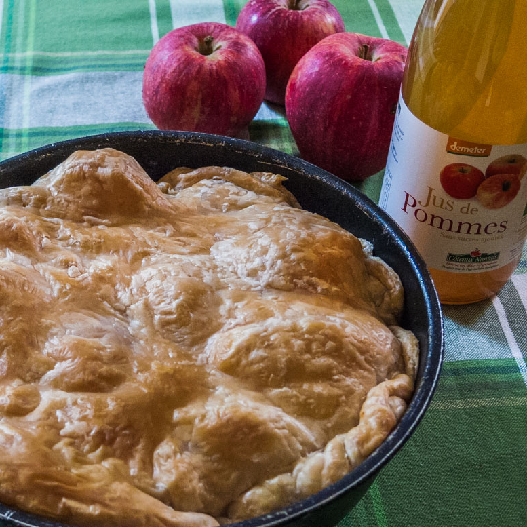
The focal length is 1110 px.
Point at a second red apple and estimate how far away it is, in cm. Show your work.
Position in the image: (345, 103)
Edges: (334, 171), (358, 35)
Span in the image = √((358 − 334)² + (171 − 35)²) = 138 px
True span ≈ 8.4 cm
Depth = focal length × true span / span in the image = 1110 × 8.4 / 138 = 67.6 cm
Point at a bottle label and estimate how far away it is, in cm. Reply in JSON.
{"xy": [462, 194], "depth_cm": 55.9}
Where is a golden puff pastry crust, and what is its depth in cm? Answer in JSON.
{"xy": [147, 344], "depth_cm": 49.8}
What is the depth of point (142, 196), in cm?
55.6
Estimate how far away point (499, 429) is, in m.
0.563
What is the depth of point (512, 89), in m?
0.557
